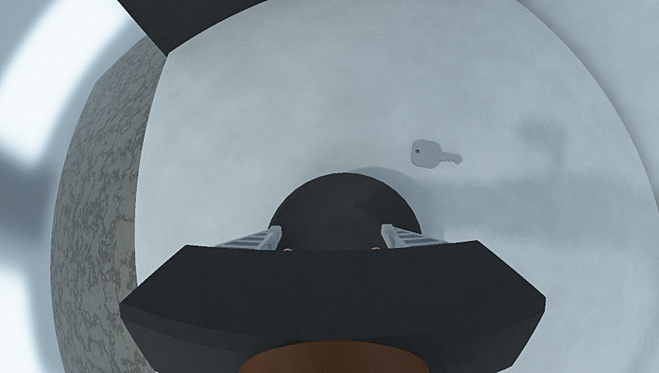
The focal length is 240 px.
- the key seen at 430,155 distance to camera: 20.0 cm
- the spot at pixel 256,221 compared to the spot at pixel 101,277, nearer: the spot at pixel 256,221
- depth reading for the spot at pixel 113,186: 150.3 cm
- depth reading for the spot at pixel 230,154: 25.0 cm
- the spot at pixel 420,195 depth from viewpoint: 19.4 cm
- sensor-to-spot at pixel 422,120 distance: 21.7 cm
